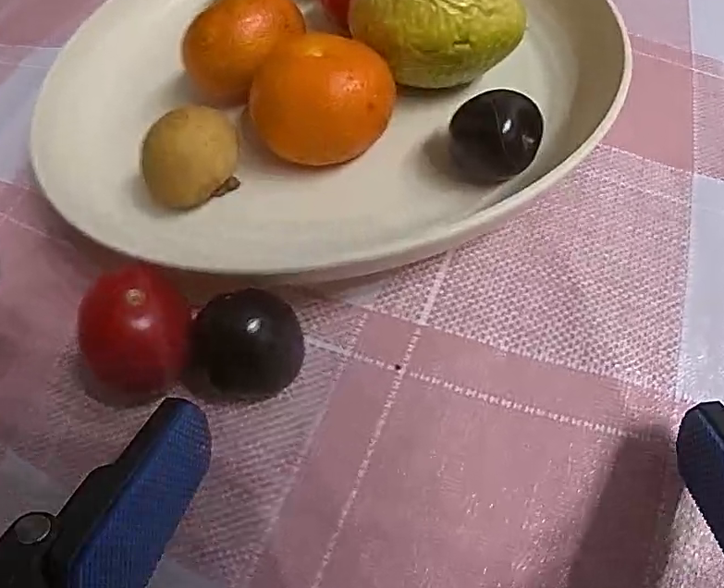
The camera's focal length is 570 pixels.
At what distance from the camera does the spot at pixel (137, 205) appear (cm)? Around 14.5 cm
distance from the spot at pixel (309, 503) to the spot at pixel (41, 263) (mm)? Around 102 mm
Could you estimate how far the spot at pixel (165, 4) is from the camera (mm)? Around 192 mm
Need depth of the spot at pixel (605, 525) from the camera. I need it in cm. Around 9.5 cm
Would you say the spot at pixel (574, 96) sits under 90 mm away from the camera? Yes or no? No
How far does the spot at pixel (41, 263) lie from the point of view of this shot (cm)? Around 14.5 cm
